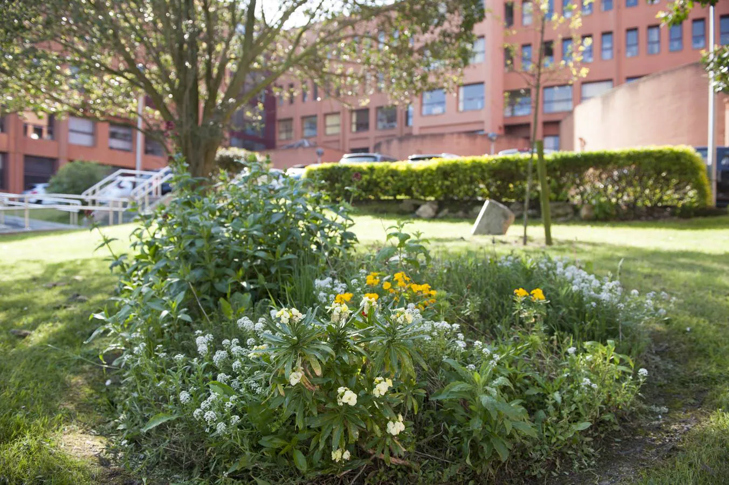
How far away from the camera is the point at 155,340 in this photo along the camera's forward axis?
10.6 feet

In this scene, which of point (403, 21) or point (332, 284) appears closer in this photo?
point (332, 284)

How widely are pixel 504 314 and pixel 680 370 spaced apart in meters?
1.07

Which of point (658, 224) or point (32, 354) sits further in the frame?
point (658, 224)

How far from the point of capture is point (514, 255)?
17.2 feet

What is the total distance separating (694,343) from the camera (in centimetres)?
353

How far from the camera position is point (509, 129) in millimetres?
35844

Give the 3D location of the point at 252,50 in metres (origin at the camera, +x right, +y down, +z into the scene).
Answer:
(-1.70, -2.92, 8.22)

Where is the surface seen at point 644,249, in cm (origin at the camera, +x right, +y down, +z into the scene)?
(363, 9, 701)

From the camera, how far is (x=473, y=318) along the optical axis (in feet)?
10.9

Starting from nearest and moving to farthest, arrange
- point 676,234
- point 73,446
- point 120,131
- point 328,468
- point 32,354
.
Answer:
point 328,468 < point 73,446 < point 32,354 < point 676,234 < point 120,131

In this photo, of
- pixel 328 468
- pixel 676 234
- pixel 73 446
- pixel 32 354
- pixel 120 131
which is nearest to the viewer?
pixel 328 468

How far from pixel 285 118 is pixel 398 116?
11.4 meters

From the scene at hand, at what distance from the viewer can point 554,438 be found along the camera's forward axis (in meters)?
2.44

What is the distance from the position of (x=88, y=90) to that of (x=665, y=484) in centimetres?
990

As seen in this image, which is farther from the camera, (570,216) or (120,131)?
(120,131)

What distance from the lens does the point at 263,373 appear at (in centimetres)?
210

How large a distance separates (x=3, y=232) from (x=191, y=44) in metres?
6.90

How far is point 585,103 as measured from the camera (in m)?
24.3

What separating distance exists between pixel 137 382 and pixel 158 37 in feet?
21.5

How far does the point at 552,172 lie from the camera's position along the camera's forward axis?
1182 centimetres

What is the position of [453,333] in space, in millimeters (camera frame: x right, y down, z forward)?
(465, 476, 2830)

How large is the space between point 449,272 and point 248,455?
2.18m
